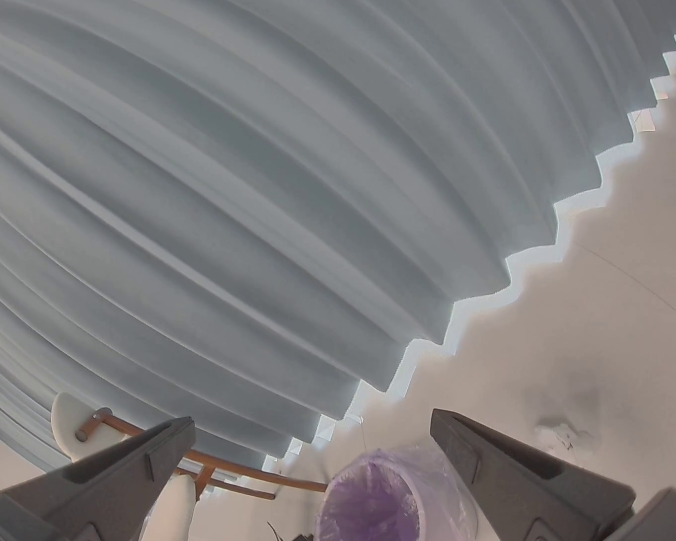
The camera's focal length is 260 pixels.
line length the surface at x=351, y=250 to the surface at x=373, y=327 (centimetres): 26.3
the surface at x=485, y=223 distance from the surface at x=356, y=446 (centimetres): 70.8
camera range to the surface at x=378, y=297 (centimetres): 61.8
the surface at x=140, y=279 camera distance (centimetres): 52.1
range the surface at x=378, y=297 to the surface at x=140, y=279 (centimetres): 58.4
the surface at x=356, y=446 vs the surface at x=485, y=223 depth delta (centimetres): 14.4
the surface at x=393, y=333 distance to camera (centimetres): 71.1
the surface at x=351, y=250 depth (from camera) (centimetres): 53.5
